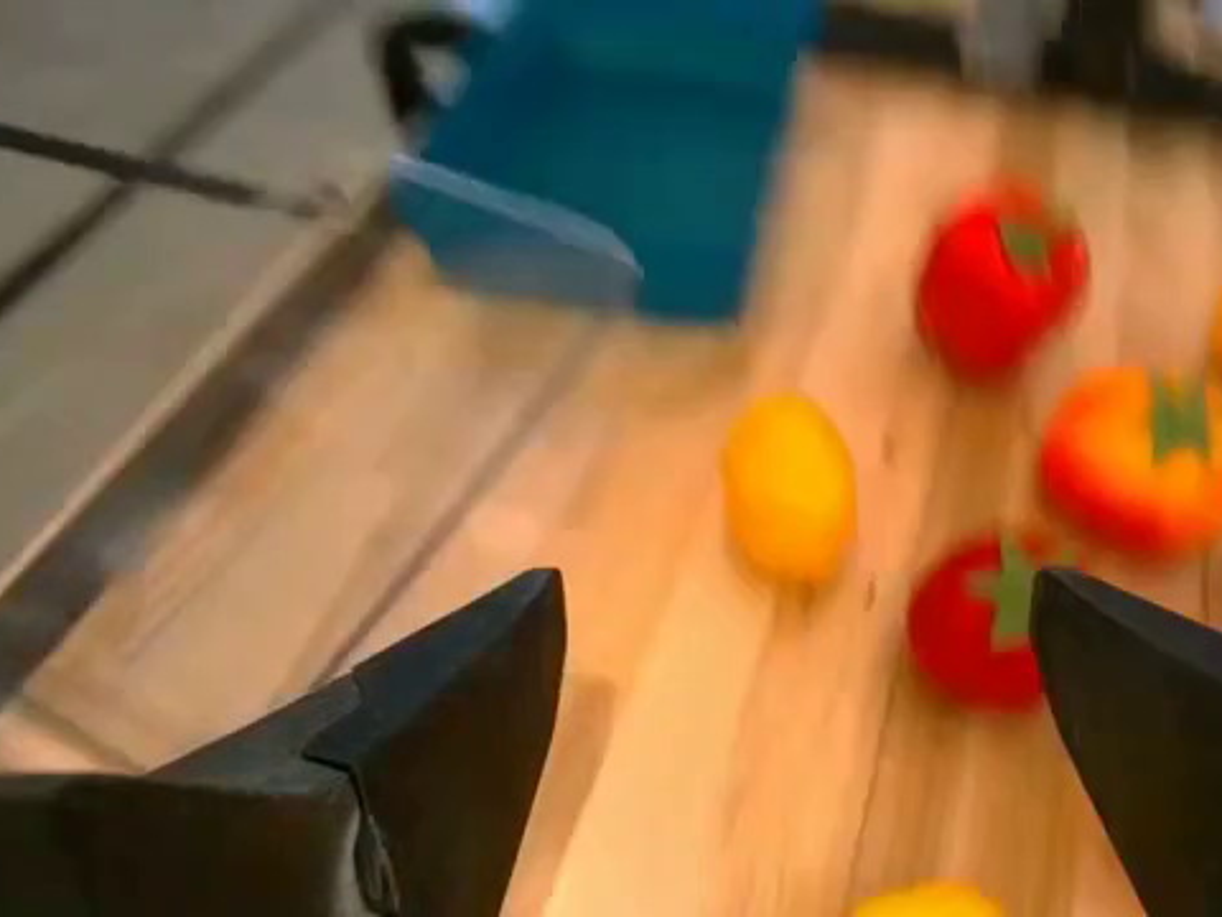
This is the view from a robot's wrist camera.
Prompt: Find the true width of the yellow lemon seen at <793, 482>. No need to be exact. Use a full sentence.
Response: Measured across, the yellow lemon seen at <793, 482> comes to 5 cm.

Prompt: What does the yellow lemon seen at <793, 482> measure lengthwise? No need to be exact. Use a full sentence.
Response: At its longest, the yellow lemon seen at <793, 482> measures roughly 8 cm.

